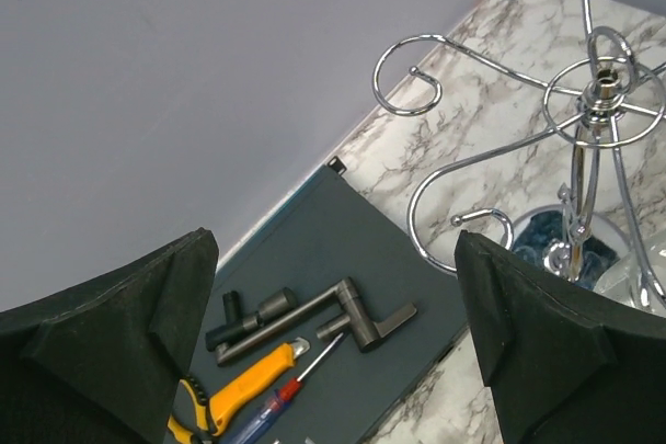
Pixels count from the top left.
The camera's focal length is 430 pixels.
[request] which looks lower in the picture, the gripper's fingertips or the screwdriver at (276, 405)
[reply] The screwdriver at (276, 405)
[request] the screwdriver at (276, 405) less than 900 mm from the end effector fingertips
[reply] Yes
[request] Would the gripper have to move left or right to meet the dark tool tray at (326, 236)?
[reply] Left
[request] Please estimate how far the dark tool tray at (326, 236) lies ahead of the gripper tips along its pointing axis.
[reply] 0.232 m
